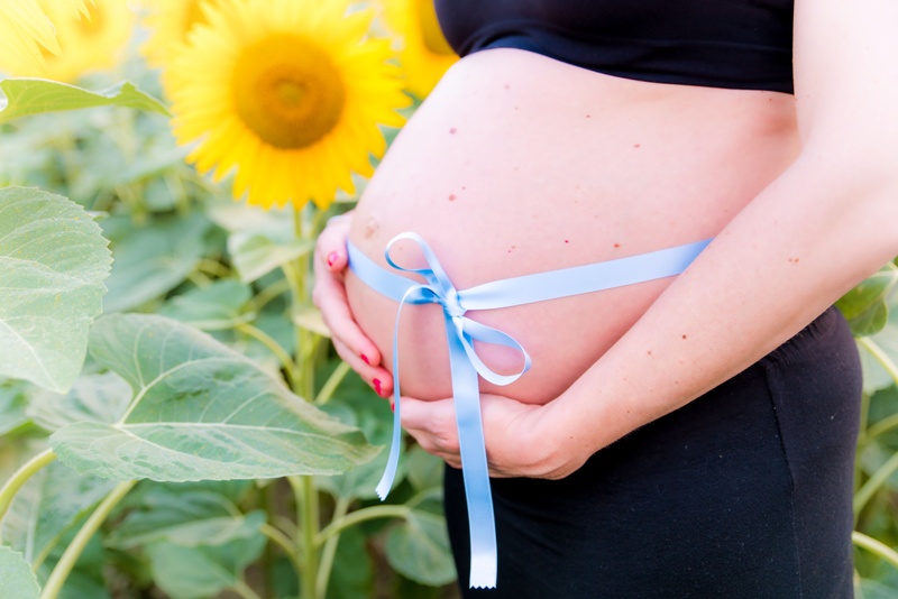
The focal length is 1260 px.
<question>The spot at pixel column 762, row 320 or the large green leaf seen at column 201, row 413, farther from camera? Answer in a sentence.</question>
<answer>When the spot at pixel column 762, row 320 and the large green leaf seen at column 201, row 413 are compared by camera distance, the farther is the large green leaf seen at column 201, row 413.</answer>
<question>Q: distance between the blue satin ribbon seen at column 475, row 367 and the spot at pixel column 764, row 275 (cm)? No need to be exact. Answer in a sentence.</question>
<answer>The direct distance between the blue satin ribbon seen at column 475, row 367 and the spot at pixel column 764, row 275 works out to 22 cm.</answer>
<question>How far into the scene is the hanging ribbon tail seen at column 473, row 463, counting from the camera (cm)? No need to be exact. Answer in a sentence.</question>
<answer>Seen from the camera, the hanging ribbon tail seen at column 473, row 463 lies at a depth of 88 cm.</answer>
